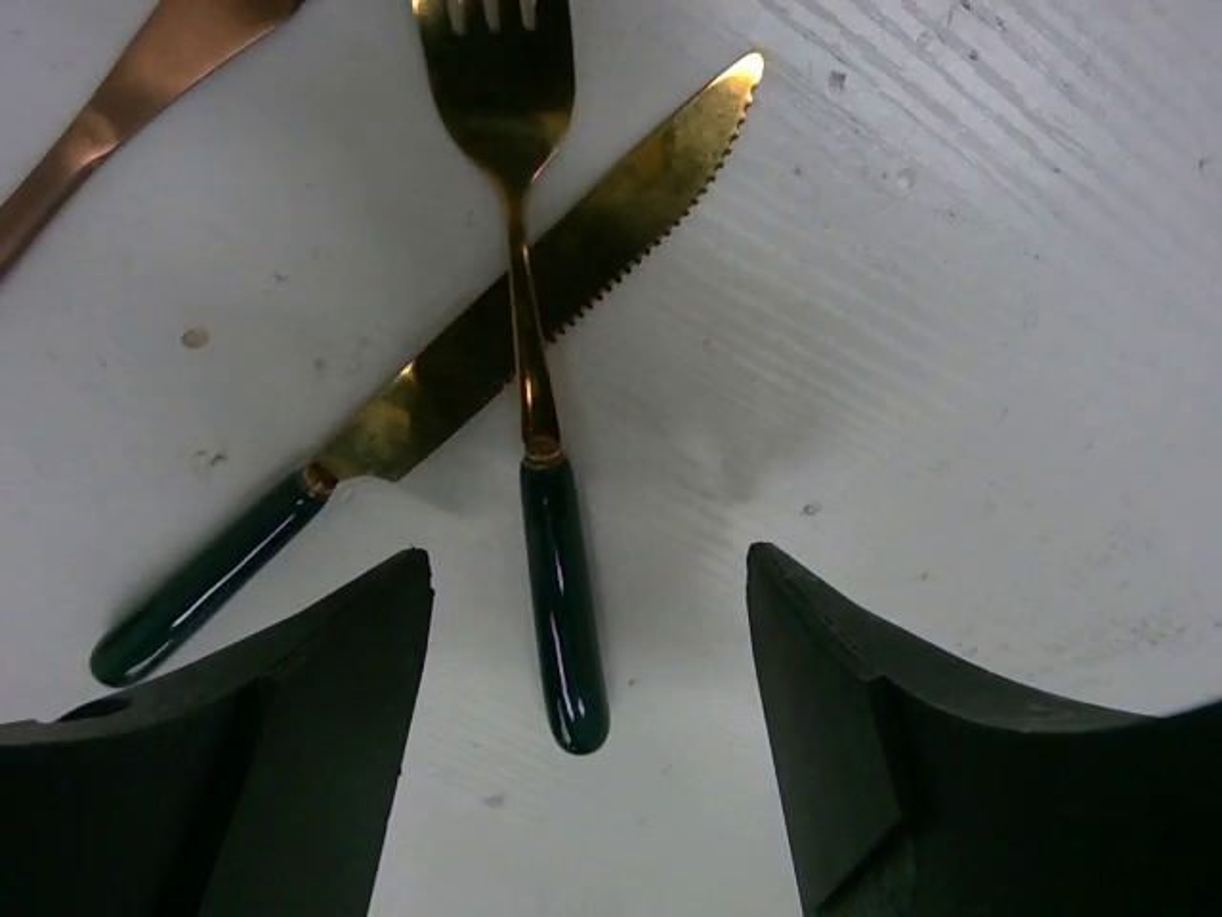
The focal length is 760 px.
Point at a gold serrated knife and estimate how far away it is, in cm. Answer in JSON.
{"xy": [652, 190], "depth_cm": 12.7}
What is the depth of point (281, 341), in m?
0.143
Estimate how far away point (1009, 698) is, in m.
0.073
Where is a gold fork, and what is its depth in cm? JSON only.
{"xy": [503, 81], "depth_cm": 11.8}
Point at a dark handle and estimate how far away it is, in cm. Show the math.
Pixel: (569, 667)
Edges: (536, 611), (592, 603)
Apparent span = √((592 - 536)² + (611 - 603)²) = 57 px
Physical span ≈ 1.3 cm
Distance from the camera = focal length · physical span / apparent span = 760 · 1.3 / 57 = 17.3 cm
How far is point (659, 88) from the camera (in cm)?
12.0
